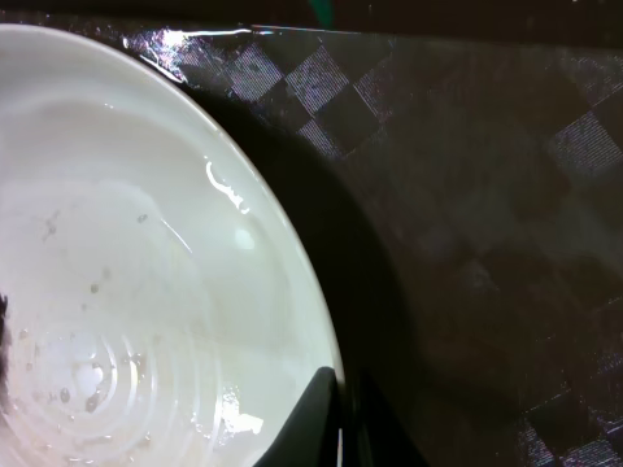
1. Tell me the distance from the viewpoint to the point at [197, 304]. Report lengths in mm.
117
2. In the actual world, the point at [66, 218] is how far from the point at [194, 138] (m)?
0.049
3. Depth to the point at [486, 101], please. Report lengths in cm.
9.2
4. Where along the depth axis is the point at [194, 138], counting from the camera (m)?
0.109
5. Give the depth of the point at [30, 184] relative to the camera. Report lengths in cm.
13.1
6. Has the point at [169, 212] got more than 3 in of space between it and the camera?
yes
